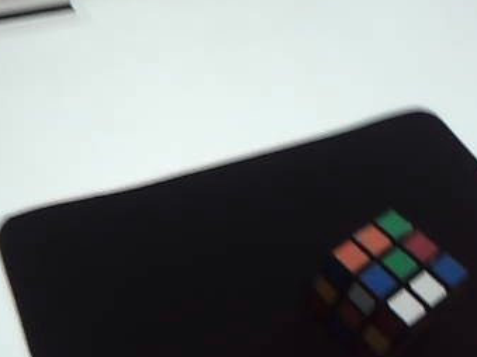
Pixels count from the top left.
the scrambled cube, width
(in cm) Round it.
8 centimetres
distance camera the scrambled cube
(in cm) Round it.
35 centimetres
